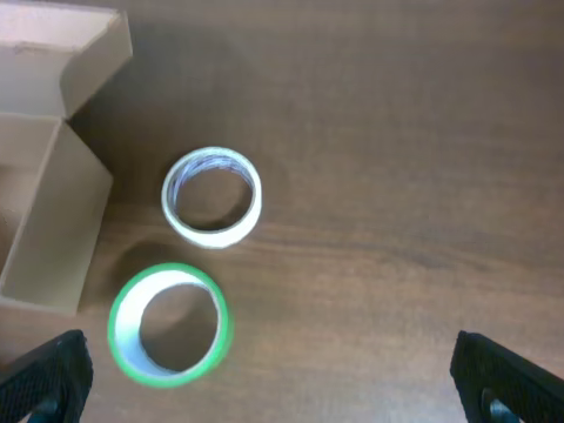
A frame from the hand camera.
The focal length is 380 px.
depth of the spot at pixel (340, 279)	346 mm
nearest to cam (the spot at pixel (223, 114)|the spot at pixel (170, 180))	the spot at pixel (170, 180)
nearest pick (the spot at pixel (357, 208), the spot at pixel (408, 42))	the spot at pixel (357, 208)
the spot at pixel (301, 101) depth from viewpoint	411 mm
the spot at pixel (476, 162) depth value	389 mm
